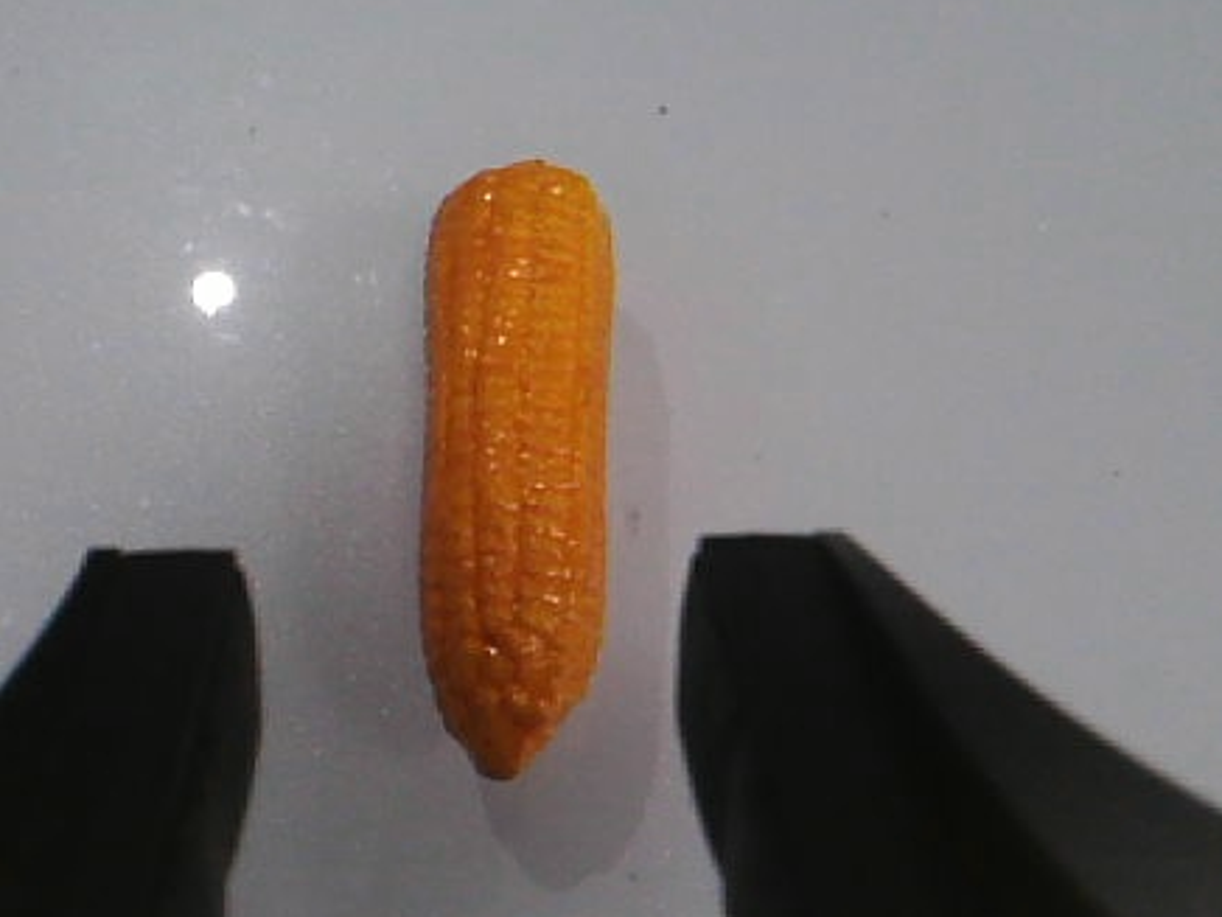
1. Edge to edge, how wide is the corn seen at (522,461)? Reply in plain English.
My estimate is 1.5 in.
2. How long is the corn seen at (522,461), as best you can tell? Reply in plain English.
My estimate is 5.0 in.
